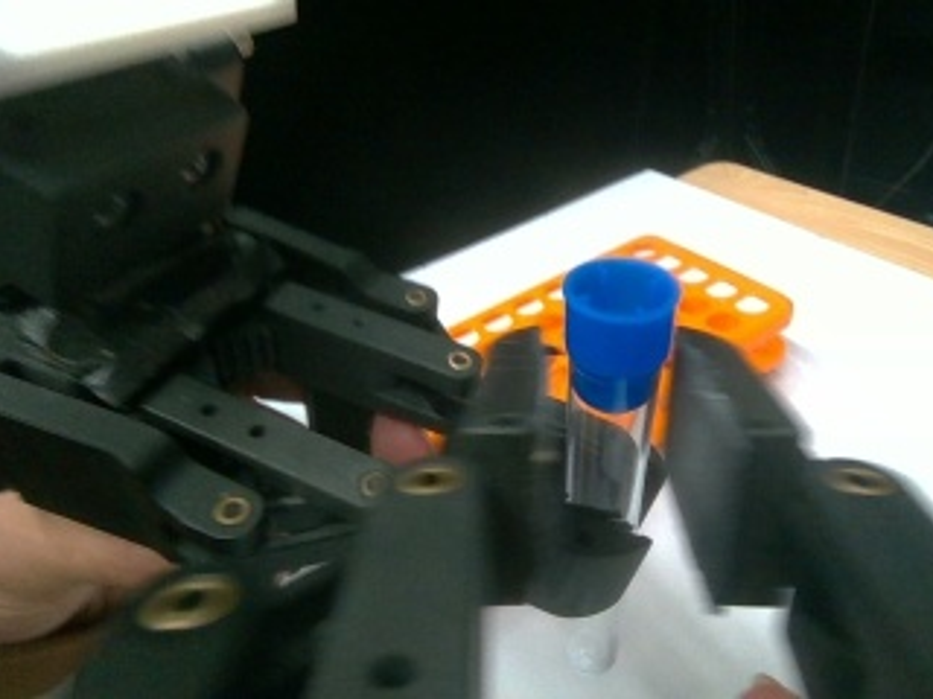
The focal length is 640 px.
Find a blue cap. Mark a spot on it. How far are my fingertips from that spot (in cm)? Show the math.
Where the fingertips would meet: pixel (594, 385), depth ≈ 11.2 cm
Blue cap: pixel (619, 292), depth ≈ 7.7 cm
Ahead = object depth − fingertip depth = 7.7 − 11.2 = -3.5 cm
Right of the fingertips ≈ 0.0 cm
Down from the fingertips ≈ -1.3 cm
Straight-line distance = √(ahead² + right² + down²) = √((-3.5)² + 0.0² + (-1.3)²) = 3.7 cm
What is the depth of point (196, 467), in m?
0.107
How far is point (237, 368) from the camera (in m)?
0.142
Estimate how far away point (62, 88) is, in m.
0.113
